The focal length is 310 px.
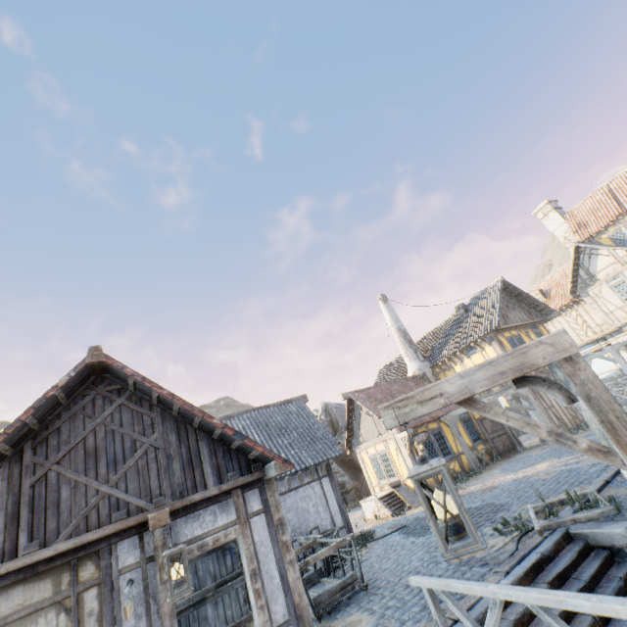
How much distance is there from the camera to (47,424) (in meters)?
5.47

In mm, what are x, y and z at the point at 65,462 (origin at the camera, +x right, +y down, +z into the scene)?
(-4193, 2522, 5293)

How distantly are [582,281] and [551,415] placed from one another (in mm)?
12382

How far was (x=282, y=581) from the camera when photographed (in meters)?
5.76

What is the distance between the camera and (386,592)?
22.4 feet

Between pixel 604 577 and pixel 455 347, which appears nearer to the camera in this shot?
pixel 604 577

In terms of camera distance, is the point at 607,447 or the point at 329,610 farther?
the point at 329,610

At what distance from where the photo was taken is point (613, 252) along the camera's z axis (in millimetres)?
20547

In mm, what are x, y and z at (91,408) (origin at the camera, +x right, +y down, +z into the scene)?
(-4145, 1766, 5855)

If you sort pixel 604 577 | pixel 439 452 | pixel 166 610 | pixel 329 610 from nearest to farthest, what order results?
pixel 166 610 → pixel 604 577 → pixel 329 610 → pixel 439 452

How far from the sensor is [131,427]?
5.94 meters

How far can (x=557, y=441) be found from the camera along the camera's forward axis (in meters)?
2.19

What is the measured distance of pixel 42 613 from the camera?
4512 mm

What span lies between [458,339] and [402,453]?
7994 mm

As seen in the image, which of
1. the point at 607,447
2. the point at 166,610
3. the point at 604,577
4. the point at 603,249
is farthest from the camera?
the point at 603,249

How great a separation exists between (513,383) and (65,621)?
6.82 metres

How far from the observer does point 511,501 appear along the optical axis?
9383 millimetres

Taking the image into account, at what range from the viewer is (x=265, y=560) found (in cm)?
585

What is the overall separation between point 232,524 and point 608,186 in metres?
30.3

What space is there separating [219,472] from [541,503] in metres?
7.79

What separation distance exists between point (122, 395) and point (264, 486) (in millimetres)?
3376

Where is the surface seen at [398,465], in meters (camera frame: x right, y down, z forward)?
(4.11, 7.40, 15.22)

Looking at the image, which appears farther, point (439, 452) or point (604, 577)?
point (439, 452)
